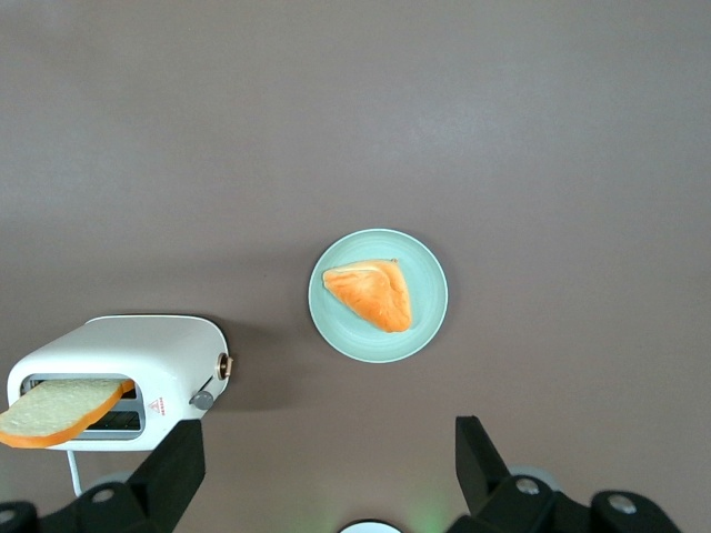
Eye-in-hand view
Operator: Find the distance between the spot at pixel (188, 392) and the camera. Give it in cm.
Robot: 52
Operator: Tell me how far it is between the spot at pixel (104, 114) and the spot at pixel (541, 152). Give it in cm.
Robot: 61
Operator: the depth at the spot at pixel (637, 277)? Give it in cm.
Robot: 62
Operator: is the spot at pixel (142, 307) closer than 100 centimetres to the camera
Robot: Yes
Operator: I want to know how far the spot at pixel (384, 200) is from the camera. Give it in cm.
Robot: 61
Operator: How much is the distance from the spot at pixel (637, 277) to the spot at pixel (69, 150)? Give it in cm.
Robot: 84
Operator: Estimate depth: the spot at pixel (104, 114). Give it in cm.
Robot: 60
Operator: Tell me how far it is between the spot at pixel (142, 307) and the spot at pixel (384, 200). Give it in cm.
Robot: 40
